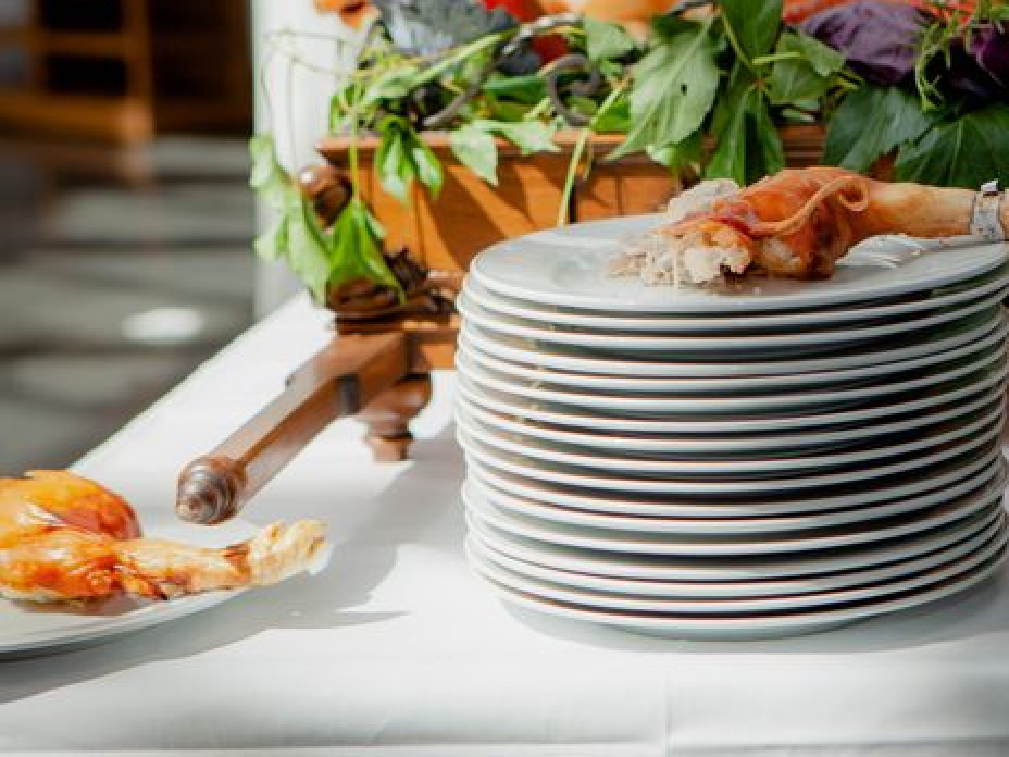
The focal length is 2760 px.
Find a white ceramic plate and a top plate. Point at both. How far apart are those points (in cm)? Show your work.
White ceramic plate: pixel (744, 318), depth ~ 130.5 cm
Top plate: pixel (601, 240), depth ~ 148.9 cm
Offset across the image ~ 8.3 cm
Depth offset = 148.9 - 130.5 = 18.4 cm
Total distance = sqrt(offset across the image**2 + depth offset**2) = sqrt(8.3**2 + 18.4**2) = 20.2 cm
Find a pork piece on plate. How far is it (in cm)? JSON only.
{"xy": [827, 222], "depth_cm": 138.1}
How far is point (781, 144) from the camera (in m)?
1.669
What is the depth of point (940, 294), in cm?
134.5
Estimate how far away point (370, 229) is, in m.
1.722
